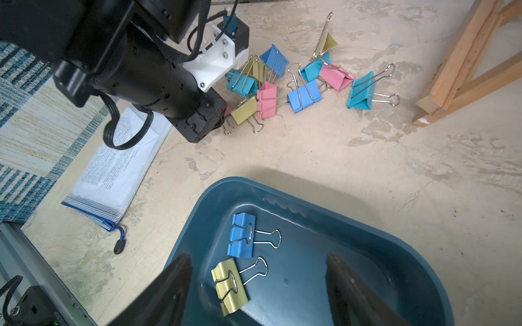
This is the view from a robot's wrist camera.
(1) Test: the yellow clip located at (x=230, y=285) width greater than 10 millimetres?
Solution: Yes.
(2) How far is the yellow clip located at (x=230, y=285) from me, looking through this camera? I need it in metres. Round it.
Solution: About 0.22 metres.
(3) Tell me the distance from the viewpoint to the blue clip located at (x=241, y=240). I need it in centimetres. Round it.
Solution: About 23 centimetres.
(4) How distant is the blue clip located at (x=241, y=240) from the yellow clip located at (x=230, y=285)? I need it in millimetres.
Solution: About 48 millimetres.
